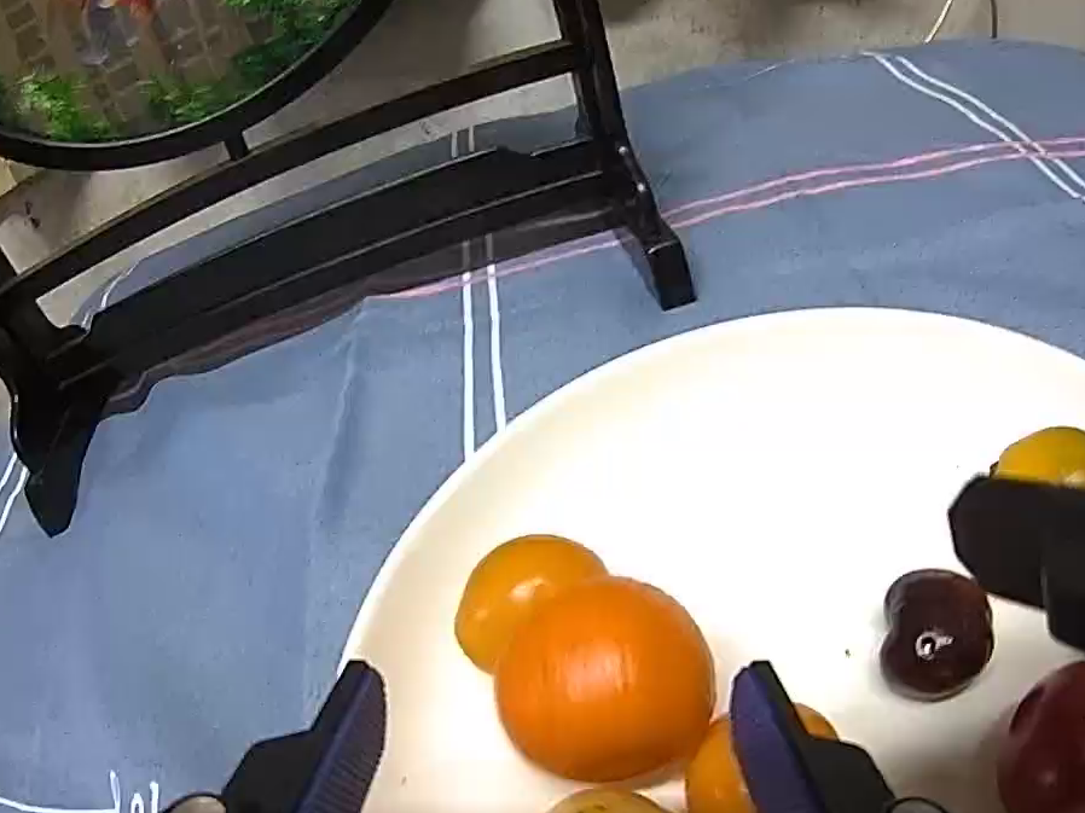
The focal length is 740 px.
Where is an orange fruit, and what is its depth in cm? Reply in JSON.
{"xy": [604, 678], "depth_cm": 14.3}
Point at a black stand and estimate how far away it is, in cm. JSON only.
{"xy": [68, 378], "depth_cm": 35.6}
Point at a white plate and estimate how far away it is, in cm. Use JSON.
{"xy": [766, 465], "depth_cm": 22.2}
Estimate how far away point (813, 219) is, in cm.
32.0
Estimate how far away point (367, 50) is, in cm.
82.3
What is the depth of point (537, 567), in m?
0.180
